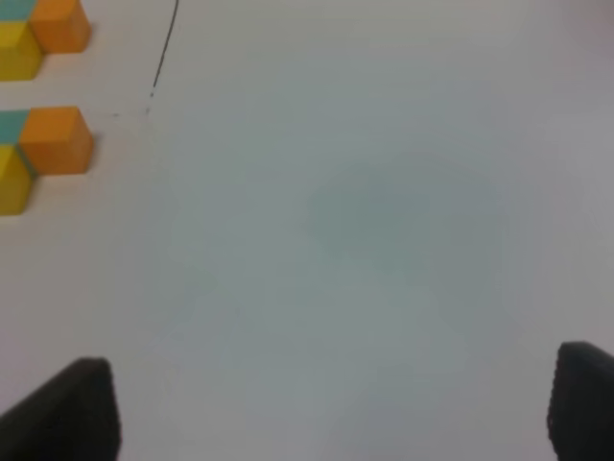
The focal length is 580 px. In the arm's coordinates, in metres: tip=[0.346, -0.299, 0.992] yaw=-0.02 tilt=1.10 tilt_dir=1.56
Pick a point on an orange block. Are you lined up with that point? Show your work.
Orange block: pixel (56, 141)
Going straight down, the gripper lands: below the picture
Error right in the picture ≈ -0.199 m
Error up in the picture ≈ 0.311 m
Picture right, in the arm's axes = (cos(yaw), sin(yaw)) = (cos(-0.02), sin(-0.02)) = (1.000, -0.020)
Picture up, in the arm's axes = (-sin(yaw), cos(yaw)) = (0.020, 1.000)
Move = error right × picture right + error up × picture up = -0.199 × (1.000, -0.020) + 0.311 × (0.020, 1.000) = (-0.193, 0.315) m
Goal = tip + move = (0.346, -0.299) + (-0.193, 0.315) = (0.153, 0.016) m
Length of the move = √((-0.193)² + 0.315²) = 0.369 m
Lined up (within 0.02 m)? 0.369 ≥ 0.02, so no
